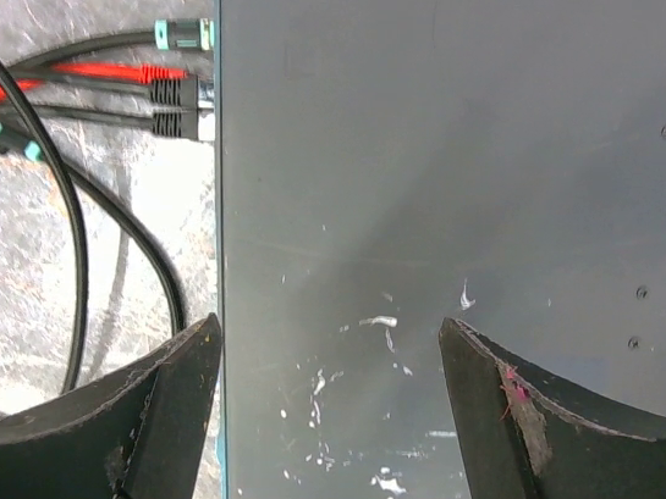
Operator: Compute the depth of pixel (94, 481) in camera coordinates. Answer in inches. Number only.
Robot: 2.8
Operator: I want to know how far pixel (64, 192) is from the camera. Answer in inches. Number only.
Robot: 9.0
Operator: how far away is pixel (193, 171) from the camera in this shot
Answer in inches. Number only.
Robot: 9.7
